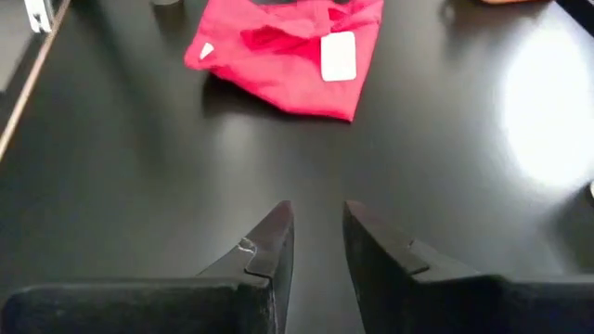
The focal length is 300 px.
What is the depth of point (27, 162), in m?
0.274
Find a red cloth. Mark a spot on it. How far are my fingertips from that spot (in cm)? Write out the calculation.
Where the fingertips would meet: at (324, 216), depth ≈ 10.9 cm
Red cloth: at (263, 36), depth ≈ 30.6 cm
Ahead = object depth − fingertip depth = 30.6 − 10.9 = 19.7 cm
Right of the fingertips ≈ -4.3 cm
Down from the fingertips ≈ -14.9 cm
Total distance = √(ahead² + right² + down²) = √(19.7² + (-4.3)² + (-14.9)²) = 25.1 cm
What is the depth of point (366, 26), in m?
0.338
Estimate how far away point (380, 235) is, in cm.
7.7
